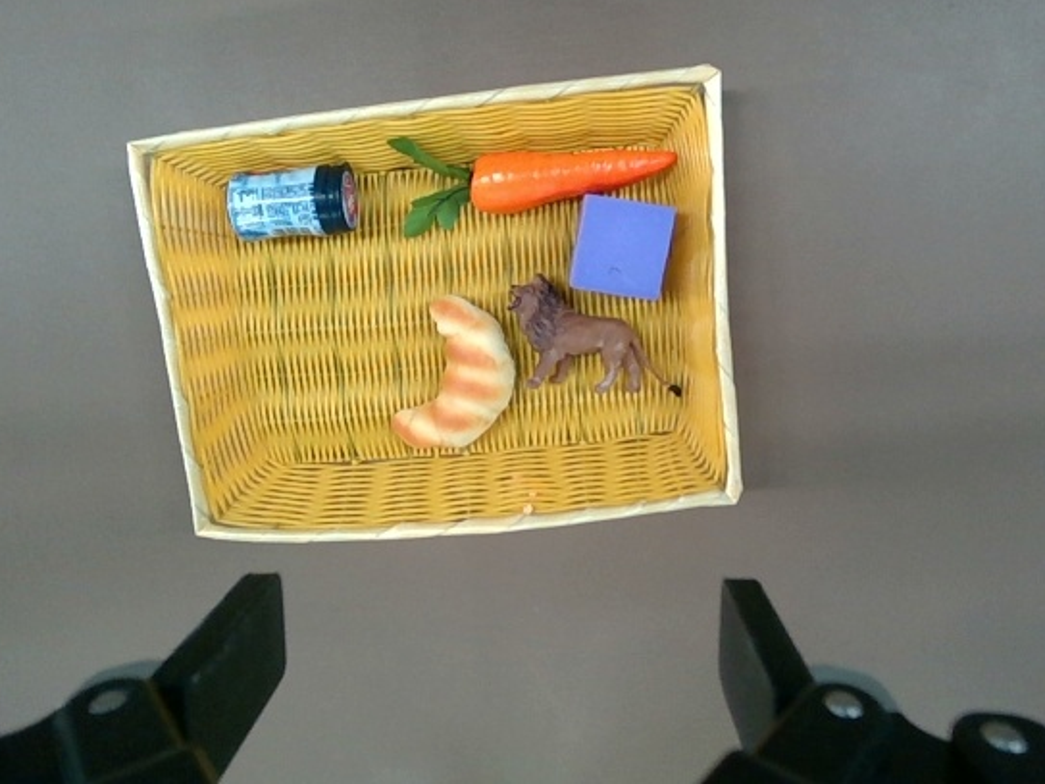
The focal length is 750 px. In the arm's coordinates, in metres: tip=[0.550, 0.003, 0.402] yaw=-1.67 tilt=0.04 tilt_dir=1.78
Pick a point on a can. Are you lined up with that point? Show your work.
Can: pixel (299, 201)
Going straight down, the gripper lands at: (560, 342)
Offset right in the image ≈ -0.174 m
Offset up in the image ≈ 0.099 m
Image right, in the arm's axes = (cos(yaw), sin(yaw)) = (cos(-1.67), sin(-1.67)) = (-0.099, -0.995)
Image up, in the arm's axes = (-sin(yaw), cos(yaw)) = (0.995, -0.099)
Move = offset right × image right + offset up × image up = -0.174 × (-0.099, -0.995) + 0.099 × (0.995, -0.099) = (0.116, 0.163) m
Goal = tip + move = (0.550, 0.003) + (0.116, 0.163) = (0.666, 0.166) m
Length of the move = √(0.116² + 0.163²) = 0.200 m
Lined up (within 0.02 m)? 0.200 ≥ 0.02, so no
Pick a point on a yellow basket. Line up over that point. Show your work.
Yellow basket: pixel (299, 339)
Going straight down, the gripper lands at: (560, 342)
Offset right in the image ≈ -0.199 m
Offset up in the image ≈ -0.003 m
Image right, in the arm's axes = (cos(yaw), sin(yaw)) = (cos(-1.67), sin(-1.67)) = (-0.099, -0.995)
Image up, in the arm's axes = (-sin(yaw), cos(yaw)) = (0.995, -0.099)
Move = offset right × image right + offset up × image up = -0.199 × (-0.099, -0.995) + (-0.003) × (0.995, -0.099) = (0.017, 0.198) m
Goal = tip + move = (0.550, 0.003) + (0.017, 0.198) = (0.567, 0.201) m
Length of the move = √(0.017² + 0.198²) = 0.199 m
Lined up to begin with (within 0.02 m)? 0.199 ≥ 0.02, so no
